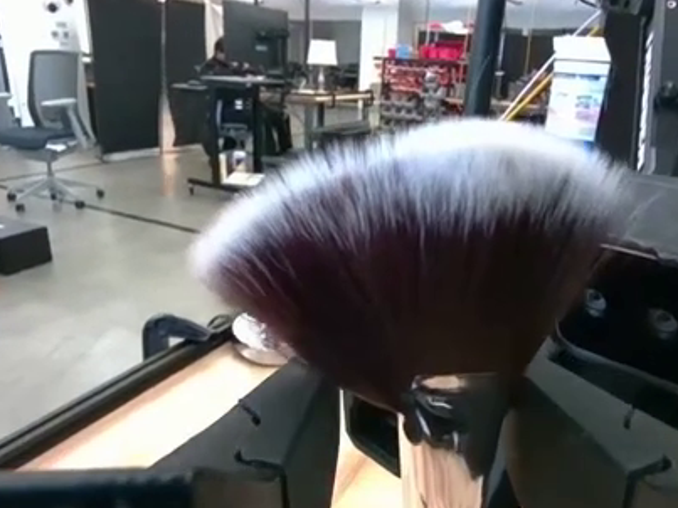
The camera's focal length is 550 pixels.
the spot at pixel 71,59 depth estimate:
417 cm
the spot at pixel 155,216 range from camera:
395 cm
farthest of the spot at pixel 392,345 and the spot at pixel 174,389:
the spot at pixel 174,389
line length the spot at pixel 71,59 to the silvery ferrule at 444,481:
477 cm
further back: the spot at pixel 413,451 or the spot at pixel 330,111:
the spot at pixel 330,111
the silvery ferrule at 444,481 range from camera:
9 cm
distance camera to the spot at pixel 550,295:
8 cm
